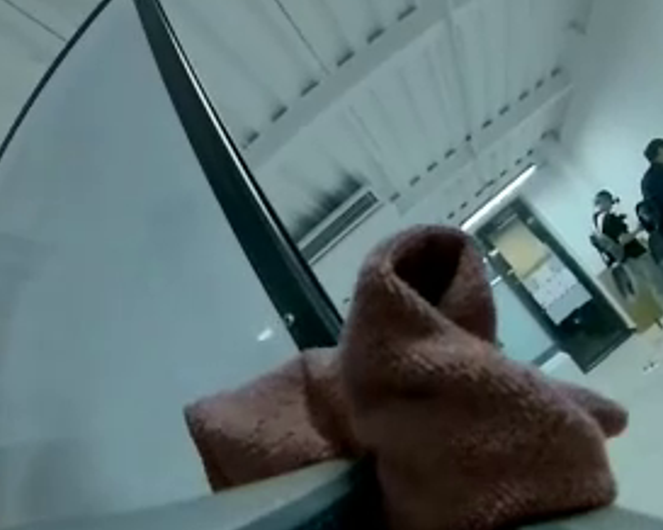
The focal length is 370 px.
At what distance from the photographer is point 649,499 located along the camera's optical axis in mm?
1150

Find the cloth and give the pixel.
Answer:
(428,387)

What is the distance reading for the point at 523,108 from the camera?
316.7 cm

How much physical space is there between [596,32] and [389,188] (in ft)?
7.572

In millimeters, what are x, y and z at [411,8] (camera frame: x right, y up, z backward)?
(406, 1503, -1867)

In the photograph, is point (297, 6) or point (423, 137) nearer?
point (297, 6)

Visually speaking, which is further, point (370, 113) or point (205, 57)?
point (370, 113)

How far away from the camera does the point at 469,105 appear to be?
2920 millimetres

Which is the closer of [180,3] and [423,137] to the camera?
[180,3]

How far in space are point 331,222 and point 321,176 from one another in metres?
0.363

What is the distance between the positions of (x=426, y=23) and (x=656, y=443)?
2822 mm

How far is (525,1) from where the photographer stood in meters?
2.109

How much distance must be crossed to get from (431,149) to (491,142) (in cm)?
65.7

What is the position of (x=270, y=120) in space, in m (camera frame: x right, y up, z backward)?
(-0.372, 0.842, -2.115)

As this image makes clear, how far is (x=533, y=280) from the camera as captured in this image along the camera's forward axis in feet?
13.486

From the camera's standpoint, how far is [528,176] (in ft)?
12.542

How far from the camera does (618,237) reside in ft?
9.444

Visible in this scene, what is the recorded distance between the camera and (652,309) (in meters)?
2.903
